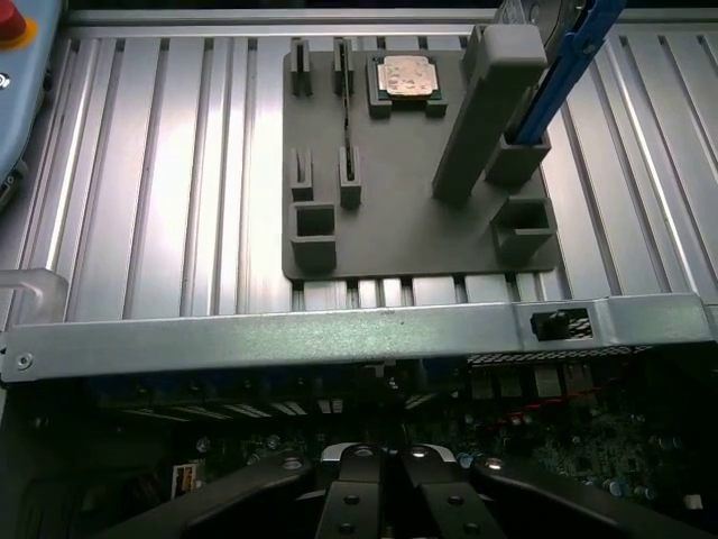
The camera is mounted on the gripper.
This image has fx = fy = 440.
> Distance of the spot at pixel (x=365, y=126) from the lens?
37.2cm
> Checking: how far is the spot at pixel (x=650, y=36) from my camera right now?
43.7cm
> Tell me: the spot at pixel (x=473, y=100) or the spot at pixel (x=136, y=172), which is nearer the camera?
the spot at pixel (x=473, y=100)
